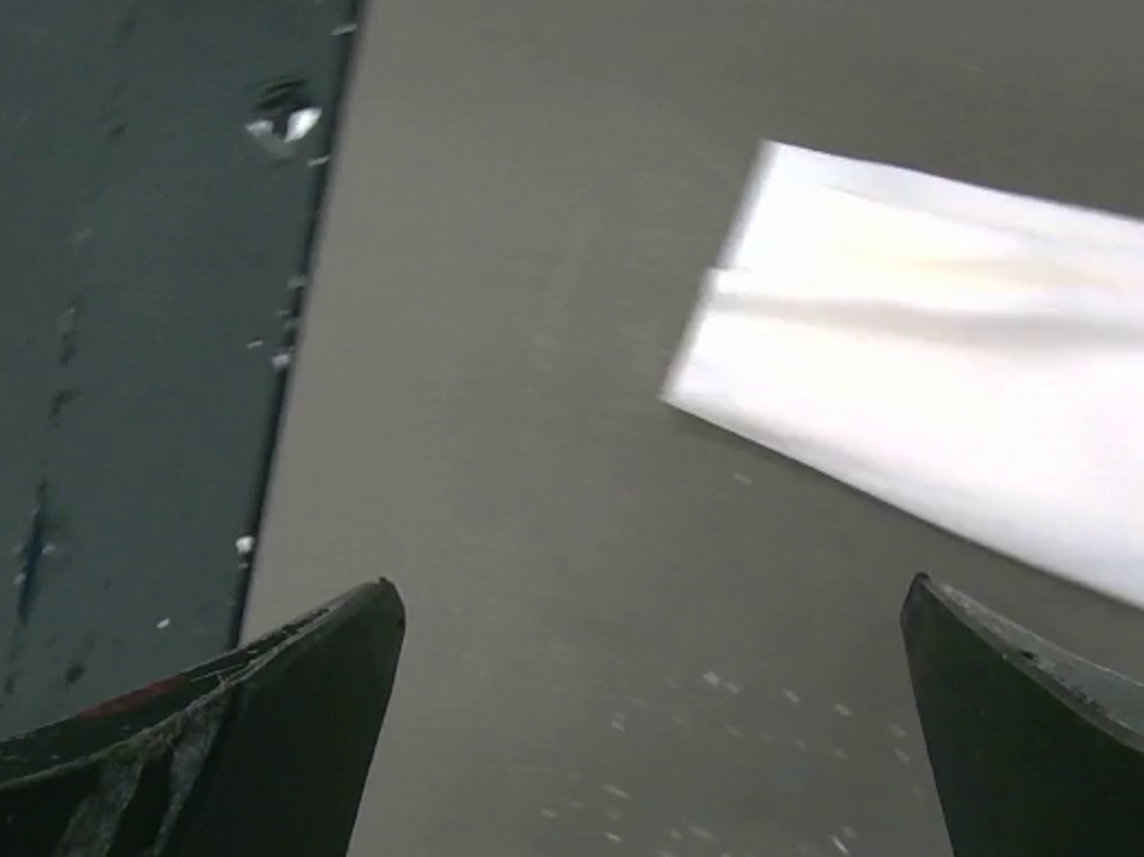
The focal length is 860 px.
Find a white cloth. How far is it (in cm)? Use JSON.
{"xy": [1127, 406], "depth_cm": 22.5}
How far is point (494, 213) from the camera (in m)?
0.236
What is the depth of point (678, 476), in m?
0.234
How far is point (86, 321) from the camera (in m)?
0.239
